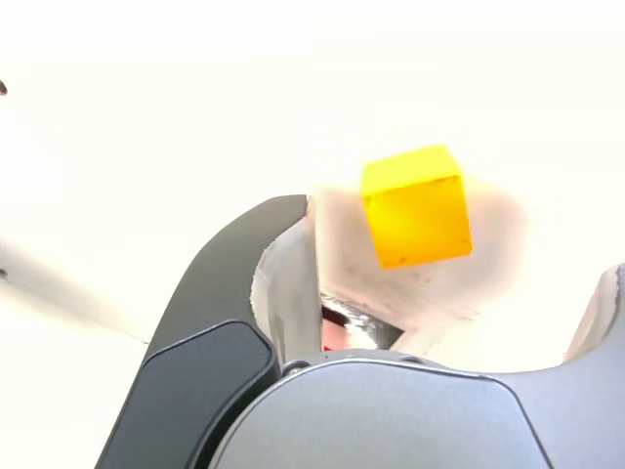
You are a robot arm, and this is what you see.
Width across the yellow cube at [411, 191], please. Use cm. 3.8 cm
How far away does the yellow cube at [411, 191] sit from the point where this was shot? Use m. 0.147 m
